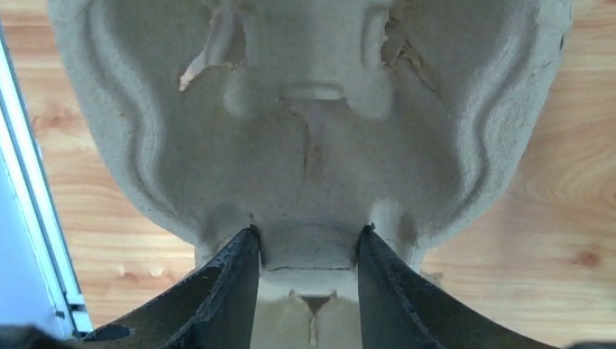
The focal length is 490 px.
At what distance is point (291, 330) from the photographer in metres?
0.17

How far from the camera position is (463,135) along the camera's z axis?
0.407ft

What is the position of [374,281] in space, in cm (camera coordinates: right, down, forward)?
(1.5, 2.3, 10.6)

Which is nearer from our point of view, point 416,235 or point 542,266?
point 416,235

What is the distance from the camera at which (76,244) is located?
337 mm

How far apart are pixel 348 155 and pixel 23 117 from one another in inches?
11.02

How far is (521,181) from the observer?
0.28 metres

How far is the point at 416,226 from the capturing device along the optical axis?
14.5 centimetres

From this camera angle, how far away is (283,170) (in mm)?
158

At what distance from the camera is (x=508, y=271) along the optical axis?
31.0cm

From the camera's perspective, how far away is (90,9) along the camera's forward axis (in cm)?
10.7

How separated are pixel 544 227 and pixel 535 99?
20.5cm

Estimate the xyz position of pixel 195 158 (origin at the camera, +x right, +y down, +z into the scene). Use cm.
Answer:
(-3.4, -0.5, 14.9)

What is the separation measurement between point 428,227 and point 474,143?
0.100 ft

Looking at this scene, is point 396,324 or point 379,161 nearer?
point 396,324

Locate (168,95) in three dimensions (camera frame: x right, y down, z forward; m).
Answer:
(-0.038, -0.021, 0.132)

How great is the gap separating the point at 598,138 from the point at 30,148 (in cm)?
37.1

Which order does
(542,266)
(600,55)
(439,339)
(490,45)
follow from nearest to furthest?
(439,339) → (490,45) → (600,55) → (542,266)

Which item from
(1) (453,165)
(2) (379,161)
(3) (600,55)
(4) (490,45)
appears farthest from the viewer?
(3) (600,55)

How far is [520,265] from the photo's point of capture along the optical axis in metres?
0.31

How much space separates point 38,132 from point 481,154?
0.903 ft

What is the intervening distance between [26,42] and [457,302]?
28.1 centimetres

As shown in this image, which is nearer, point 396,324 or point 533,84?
point 396,324
